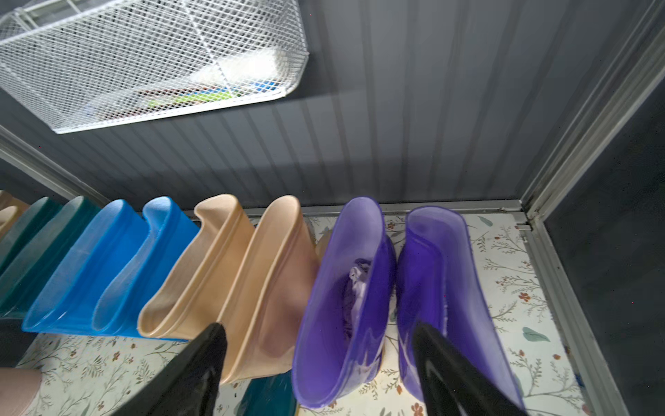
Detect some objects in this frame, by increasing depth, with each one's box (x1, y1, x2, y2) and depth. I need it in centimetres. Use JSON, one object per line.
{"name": "purple plastic bin", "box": [396, 207, 523, 408], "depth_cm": 18.8}
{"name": "beige plastic bin", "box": [218, 196, 320, 383], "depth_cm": 21.0}
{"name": "beige plastic bin", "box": [138, 194, 254, 339], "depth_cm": 23.8}
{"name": "blue plastic bin", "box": [92, 197, 199, 337], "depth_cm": 23.8}
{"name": "blue plastic bin", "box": [23, 200, 149, 335], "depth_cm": 27.1}
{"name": "white wire mesh basket", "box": [0, 0, 308, 133], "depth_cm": 27.6}

